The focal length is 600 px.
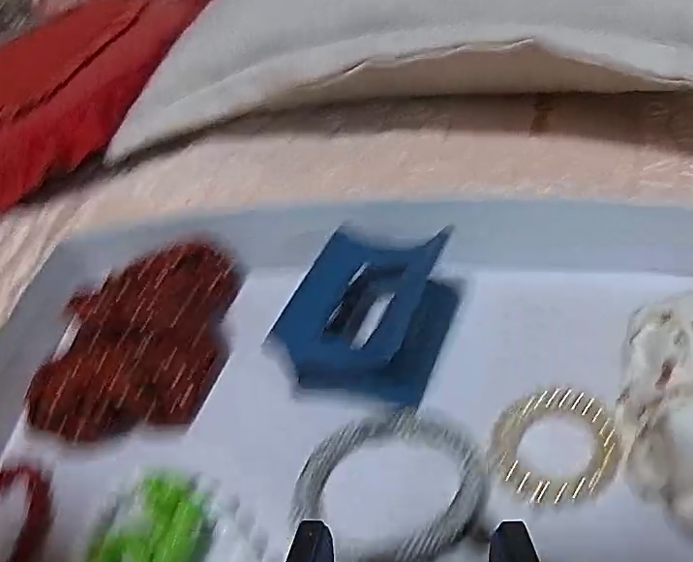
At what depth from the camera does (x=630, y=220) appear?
0.683ft

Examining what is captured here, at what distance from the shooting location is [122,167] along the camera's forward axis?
1.265ft

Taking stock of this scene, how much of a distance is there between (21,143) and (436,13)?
0.960 ft

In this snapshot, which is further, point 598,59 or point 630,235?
point 598,59

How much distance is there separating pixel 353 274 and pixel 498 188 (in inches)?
4.03

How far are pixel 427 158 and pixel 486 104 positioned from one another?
0.07 meters

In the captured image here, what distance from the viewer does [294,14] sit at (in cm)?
32.1

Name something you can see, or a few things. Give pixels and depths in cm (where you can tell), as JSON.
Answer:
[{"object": "silver rope bracelet", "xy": [391, 491]}, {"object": "white pillow", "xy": [473, 13], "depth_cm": 27.1}]

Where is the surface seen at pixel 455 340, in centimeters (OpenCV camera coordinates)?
(4.0, 2.2, 21.5)

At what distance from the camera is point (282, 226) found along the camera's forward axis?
25.3 cm

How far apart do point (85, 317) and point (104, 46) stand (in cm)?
26.3

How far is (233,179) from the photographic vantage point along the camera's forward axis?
1.108 ft

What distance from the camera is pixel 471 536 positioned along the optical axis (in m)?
0.16

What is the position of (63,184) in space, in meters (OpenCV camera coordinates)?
(-0.206, -0.077, 0.400)

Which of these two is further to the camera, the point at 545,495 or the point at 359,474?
the point at 359,474

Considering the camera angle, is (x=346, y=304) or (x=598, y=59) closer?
(x=346, y=304)

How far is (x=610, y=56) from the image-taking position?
24.4 cm

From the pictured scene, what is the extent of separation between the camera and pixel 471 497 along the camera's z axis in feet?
0.55
